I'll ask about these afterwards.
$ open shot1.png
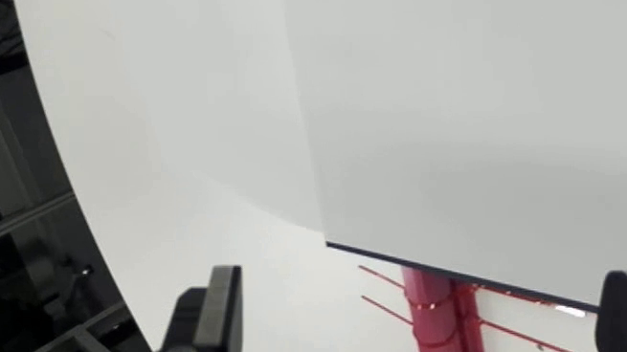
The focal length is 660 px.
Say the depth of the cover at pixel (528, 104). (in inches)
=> approx. 10.5 inches
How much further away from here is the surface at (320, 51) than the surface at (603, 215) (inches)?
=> approx. 2.1 inches
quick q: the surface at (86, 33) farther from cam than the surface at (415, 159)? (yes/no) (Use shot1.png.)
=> yes
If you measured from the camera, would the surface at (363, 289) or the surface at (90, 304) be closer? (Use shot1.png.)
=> the surface at (363, 289)
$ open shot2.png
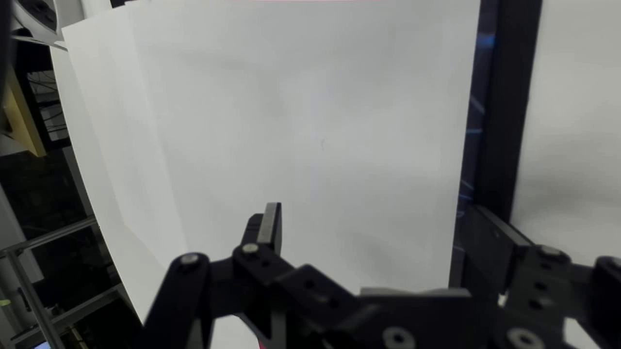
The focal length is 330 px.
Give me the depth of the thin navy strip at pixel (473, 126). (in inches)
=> approx. 4.8 inches
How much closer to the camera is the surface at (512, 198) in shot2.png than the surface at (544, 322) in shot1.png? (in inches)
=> 8.6 inches
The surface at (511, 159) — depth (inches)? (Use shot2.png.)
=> approx. 5.5 inches
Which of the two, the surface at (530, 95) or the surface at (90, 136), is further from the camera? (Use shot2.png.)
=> the surface at (90, 136)
